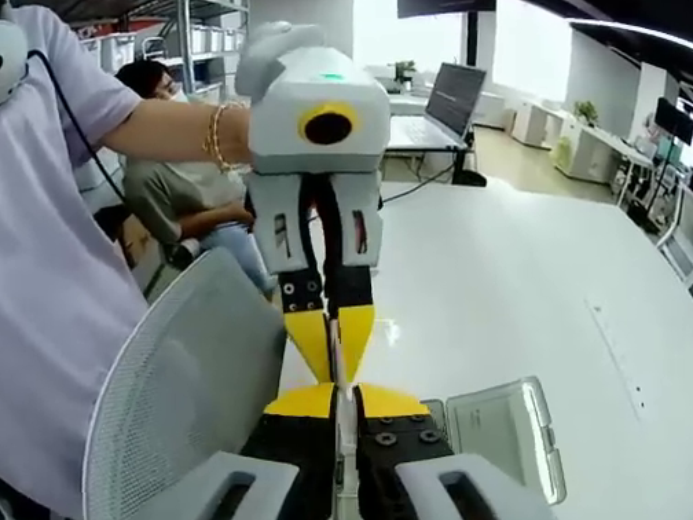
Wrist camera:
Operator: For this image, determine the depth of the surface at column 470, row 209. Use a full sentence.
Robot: In this image, the depth of the surface at column 470, row 209 is roughly 69.5 cm.
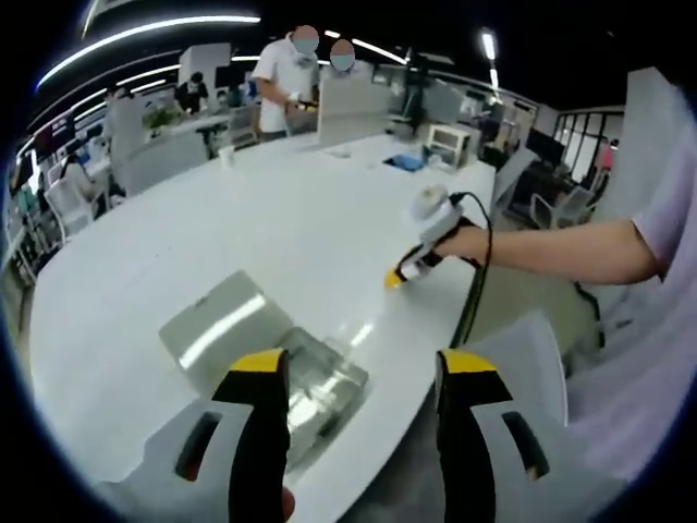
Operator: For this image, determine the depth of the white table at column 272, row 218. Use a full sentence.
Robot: In this image, the depth of the white table at column 272, row 218 is roughly 55.7 cm.
